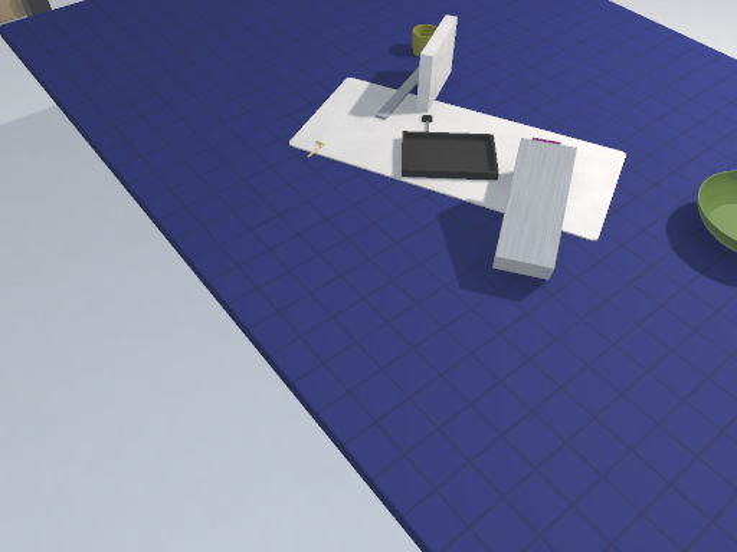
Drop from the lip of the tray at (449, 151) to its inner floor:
0.4 inches
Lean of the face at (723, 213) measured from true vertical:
89 degrees
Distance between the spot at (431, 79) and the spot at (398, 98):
3.4 inches
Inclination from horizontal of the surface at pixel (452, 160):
0 degrees
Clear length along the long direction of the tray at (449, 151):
5.7 inches
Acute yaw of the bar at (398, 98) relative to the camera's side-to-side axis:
62 degrees
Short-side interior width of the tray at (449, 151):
3.6 inches
